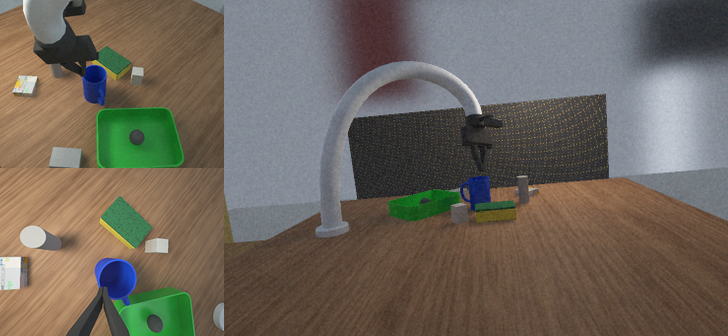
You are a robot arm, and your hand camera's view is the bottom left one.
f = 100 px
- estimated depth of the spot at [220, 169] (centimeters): 36.9
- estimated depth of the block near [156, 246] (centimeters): 23.7
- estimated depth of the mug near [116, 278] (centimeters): 25.4
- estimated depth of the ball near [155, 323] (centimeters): 24.3
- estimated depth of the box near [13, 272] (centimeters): 19.3
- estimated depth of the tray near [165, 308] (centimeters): 29.0
